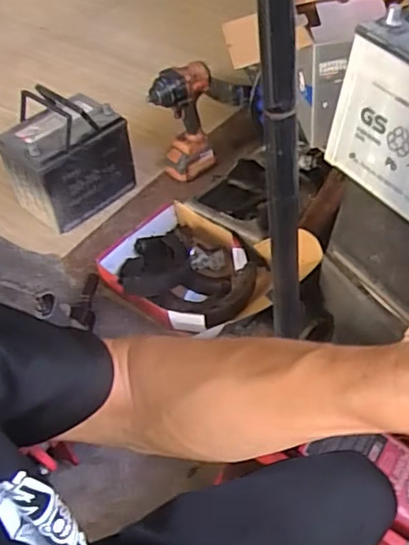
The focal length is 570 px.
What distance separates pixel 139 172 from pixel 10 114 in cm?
51.2

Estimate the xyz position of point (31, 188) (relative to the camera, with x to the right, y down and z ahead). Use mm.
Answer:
(-370, -178, 1268)

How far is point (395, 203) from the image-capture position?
2.449 feet

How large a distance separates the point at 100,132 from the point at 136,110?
1.718 feet

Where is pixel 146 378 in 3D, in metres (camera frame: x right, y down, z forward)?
(-0.037, 0.069, 0.364)

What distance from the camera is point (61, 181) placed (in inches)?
49.47

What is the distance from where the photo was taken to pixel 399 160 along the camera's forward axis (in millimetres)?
722

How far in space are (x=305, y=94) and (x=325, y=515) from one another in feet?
3.069

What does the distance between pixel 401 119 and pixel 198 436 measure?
510 mm

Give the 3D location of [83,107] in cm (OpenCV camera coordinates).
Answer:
(-25.5, -35.0, 125.8)

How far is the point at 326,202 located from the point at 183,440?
932 millimetres

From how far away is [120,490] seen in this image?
3.030ft

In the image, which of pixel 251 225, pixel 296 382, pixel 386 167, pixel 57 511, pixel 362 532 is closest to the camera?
pixel 296 382

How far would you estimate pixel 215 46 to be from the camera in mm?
1827

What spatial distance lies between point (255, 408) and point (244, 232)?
0.891 metres

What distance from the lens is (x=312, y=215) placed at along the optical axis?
120.9 centimetres

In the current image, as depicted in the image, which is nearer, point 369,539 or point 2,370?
point 2,370

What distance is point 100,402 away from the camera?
36.5 cm

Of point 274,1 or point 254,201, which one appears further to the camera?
point 254,201

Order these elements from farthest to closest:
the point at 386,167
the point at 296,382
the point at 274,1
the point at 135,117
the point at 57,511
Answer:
the point at 135,117
the point at 386,167
the point at 274,1
the point at 57,511
the point at 296,382

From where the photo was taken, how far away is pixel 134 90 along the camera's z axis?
1.756 m

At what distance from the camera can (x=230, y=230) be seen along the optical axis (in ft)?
3.932

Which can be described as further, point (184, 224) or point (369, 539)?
point (184, 224)
